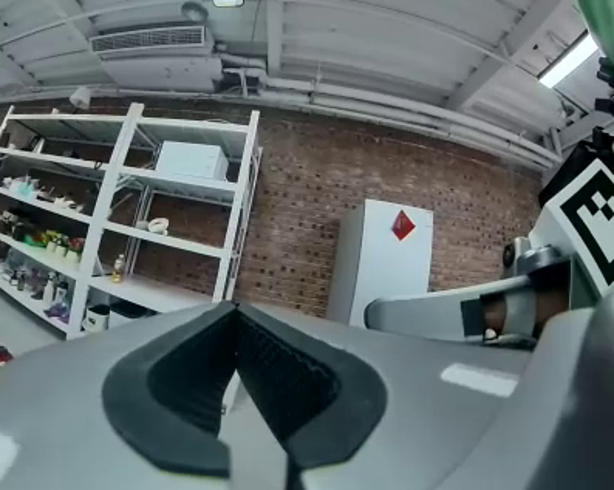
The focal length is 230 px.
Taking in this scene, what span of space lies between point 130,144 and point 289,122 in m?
1.68

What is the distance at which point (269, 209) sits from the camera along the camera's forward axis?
2024 mm

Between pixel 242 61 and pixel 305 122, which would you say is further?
pixel 305 122

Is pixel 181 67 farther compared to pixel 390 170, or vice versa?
pixel 390 170

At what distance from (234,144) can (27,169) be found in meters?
2.93

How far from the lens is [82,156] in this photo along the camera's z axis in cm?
163.8

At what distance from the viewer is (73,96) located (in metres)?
1.10

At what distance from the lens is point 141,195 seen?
5.693 feet

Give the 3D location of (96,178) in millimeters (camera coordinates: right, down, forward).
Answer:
(-2092, -591, 1639)

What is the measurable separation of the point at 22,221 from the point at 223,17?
117.31 inches

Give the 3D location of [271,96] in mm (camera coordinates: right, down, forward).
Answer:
(-255, -1330, 1815)

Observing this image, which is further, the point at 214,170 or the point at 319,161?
the point at 319,161

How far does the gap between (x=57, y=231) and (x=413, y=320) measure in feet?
9.54

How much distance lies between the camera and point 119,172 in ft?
3.93

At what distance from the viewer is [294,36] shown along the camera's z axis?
5.014ft

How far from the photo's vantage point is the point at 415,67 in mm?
1850

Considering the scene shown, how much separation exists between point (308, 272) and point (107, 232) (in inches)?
76.12

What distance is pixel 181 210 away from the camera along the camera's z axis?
1.87 m

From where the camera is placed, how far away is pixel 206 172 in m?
1.34

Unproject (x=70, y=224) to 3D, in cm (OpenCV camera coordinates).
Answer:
(-232.7, -6.8, 155.8)

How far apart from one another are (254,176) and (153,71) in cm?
147.5
